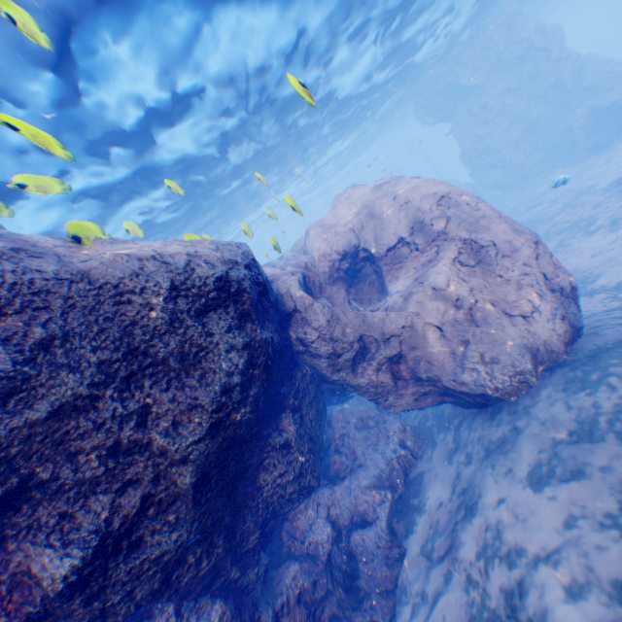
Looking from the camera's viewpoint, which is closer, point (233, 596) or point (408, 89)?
point (233, 596)

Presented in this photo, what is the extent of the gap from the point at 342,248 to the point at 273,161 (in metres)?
17.3

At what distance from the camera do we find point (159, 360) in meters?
3.82

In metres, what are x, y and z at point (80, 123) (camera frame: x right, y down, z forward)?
(-6.67, -5.40, 8.98)

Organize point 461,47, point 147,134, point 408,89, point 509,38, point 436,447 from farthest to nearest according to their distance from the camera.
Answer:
1. point 408,89
2. point 461,47
3. point 509,38
4. point 147,134
5. point 436,447

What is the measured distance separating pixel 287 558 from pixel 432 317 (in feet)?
18.4

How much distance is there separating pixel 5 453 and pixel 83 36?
28.7 ft

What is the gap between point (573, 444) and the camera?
4188mm

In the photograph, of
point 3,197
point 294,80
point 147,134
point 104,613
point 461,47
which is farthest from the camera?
point 461,47

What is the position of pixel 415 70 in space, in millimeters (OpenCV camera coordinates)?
(8314, -19143, 24750)

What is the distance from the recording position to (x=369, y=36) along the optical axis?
1518 cm

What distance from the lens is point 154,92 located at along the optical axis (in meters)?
9.70

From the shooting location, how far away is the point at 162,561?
138 inches

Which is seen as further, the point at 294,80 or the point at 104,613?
the point at 294,80

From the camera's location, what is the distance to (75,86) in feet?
25.9

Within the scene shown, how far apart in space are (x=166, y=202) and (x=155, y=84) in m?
8.64

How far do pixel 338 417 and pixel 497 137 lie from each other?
28643 millimetres

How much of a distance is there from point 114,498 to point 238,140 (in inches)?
666

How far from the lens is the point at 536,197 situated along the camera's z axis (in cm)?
2138

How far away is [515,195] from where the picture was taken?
25328mm

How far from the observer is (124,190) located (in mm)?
13547

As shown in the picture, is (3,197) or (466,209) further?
(3,197)

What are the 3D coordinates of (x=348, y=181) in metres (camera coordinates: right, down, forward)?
(7.41, -25.68, 61.56)
